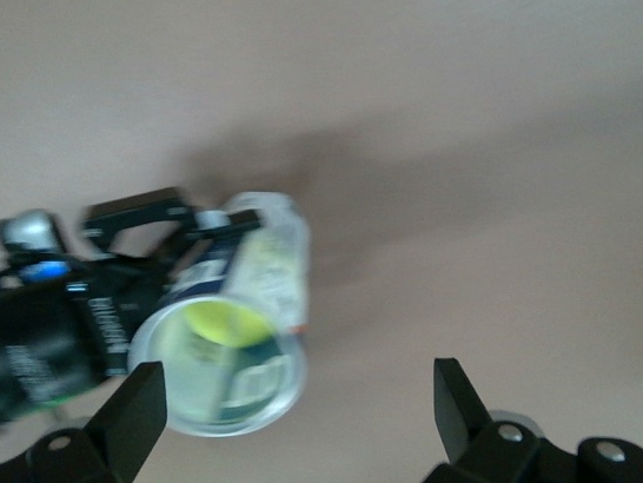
**does the gripper's pointing line pass within 4 cm of the yellow-green tennis ball near 229,324**
no

**Still short of the yellow-green tennis ball near 229,324 after the jaws advance 13 cm straight ahead?**
no

